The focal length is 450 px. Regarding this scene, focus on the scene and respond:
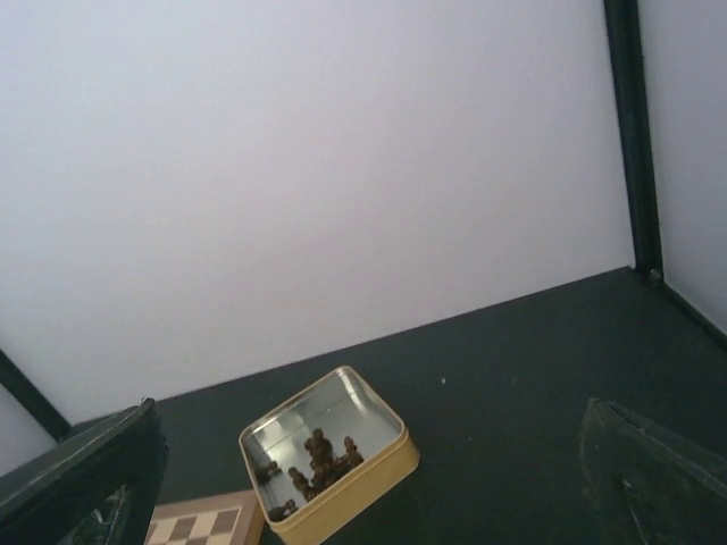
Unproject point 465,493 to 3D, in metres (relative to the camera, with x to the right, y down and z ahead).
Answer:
(0.113, 0.233, 0.469)

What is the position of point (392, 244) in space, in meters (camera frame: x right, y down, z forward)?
(0.055, -0.048, 0.729)

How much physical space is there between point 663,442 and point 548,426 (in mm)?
484

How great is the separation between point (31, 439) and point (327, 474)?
0.76 m

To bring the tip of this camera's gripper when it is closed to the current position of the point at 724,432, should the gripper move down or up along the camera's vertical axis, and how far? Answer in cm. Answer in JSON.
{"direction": "down", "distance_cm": 11.9}

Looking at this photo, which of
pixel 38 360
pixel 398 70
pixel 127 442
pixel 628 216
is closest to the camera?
pixel 127 442

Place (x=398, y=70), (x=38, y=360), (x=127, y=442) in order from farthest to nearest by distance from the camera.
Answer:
(x=38, y=360) > (x=398, y=70) > (x=127, y=442)

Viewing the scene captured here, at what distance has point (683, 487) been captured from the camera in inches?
2.54

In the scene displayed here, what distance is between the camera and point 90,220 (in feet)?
2.43

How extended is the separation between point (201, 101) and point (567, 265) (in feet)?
2.05

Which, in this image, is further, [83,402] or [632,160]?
[83,402]

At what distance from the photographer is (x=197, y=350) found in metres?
0.85

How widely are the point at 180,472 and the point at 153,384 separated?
0.28 meters

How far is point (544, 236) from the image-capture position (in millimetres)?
707

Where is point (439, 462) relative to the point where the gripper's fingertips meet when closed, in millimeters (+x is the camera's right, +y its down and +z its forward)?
(91, 187, 420)

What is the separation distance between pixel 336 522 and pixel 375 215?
1.415ft

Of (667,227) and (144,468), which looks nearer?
(144,468)

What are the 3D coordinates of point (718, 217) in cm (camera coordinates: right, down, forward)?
(41.5, -6.5, 50.8)

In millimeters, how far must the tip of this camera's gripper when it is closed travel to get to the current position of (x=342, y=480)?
421

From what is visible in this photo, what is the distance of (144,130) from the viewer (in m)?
0.66

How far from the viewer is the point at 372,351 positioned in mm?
760

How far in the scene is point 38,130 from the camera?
67.5cm

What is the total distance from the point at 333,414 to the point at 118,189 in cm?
49.4

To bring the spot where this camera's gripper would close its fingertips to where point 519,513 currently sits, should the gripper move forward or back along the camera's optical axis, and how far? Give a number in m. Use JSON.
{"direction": "forward", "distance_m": 0.334}

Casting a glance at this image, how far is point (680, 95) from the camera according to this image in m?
0.51

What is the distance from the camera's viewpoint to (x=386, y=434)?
58.3 centimetres
